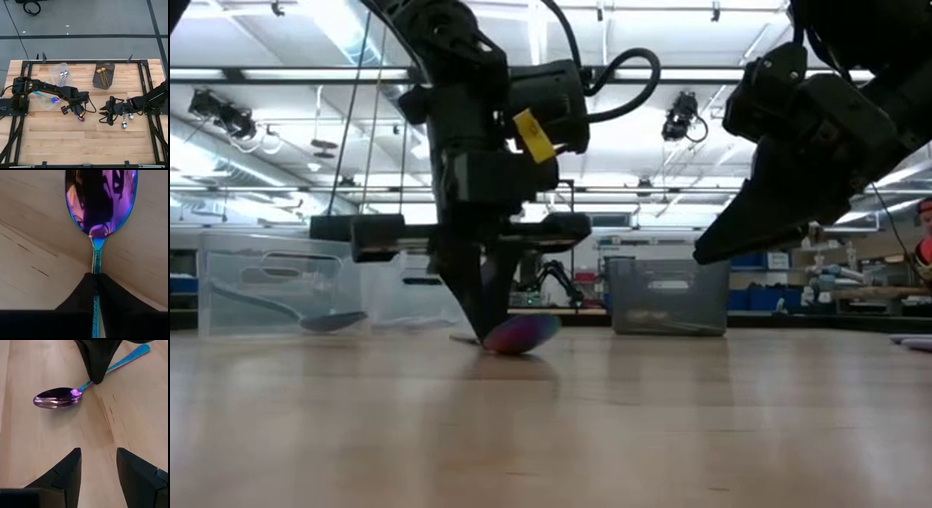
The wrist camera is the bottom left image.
Question: how far away is the spoon at (57,398) from the camera in this shot
A rough figure will do.
Answer: Roughly 22 cm.

Question: How far back from the lens is the spot at pixel (74,506)? A rough figure will do.
Answer: Roughly 8 cm.

Question: Is it the spot at pixel (130,499) or the spot at pixel (61,501) that's farther from the camera?
Answer: The spot at pixel (130,499).

Question: Let me know the depth of the spot at pixel (161,371). A rough figure will do.
Answer: Roughly 24 cm.

Question: Report the point-to-point distance between the spot at pixel (74,506) and the spot at pixel (61,501). A rough figure will do.
Answer: Roughly 3 cm.

Question: Looking at this photo, is the spot at pixel (1,412) or the spot at pixel (125,415) farther from where the picture was taken?
Answer: The spot at pixel (1,412).

